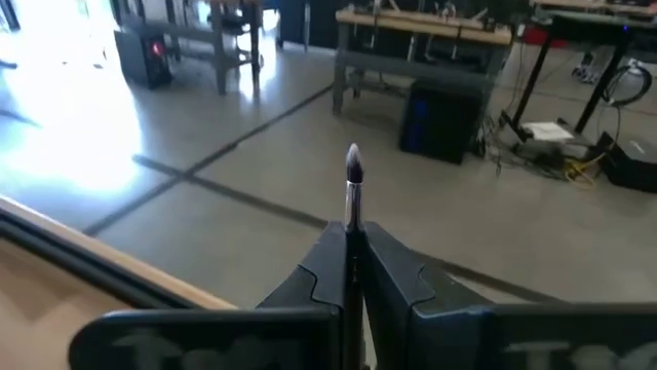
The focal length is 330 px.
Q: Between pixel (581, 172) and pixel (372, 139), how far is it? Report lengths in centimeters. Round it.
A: 154 cm
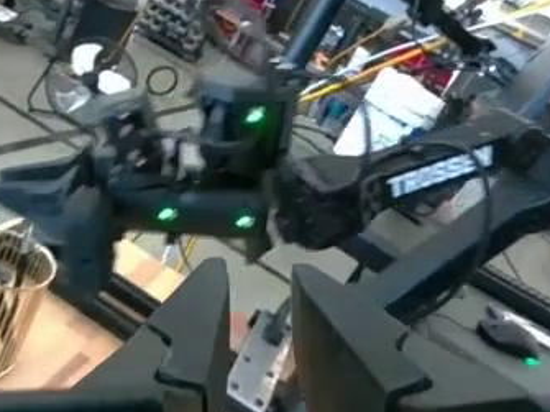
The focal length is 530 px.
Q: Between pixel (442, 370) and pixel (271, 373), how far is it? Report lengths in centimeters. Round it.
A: 56 cm
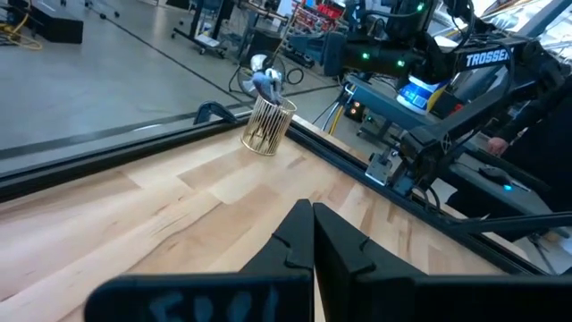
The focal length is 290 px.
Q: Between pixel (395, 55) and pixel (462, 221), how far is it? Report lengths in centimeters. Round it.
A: 37 cm
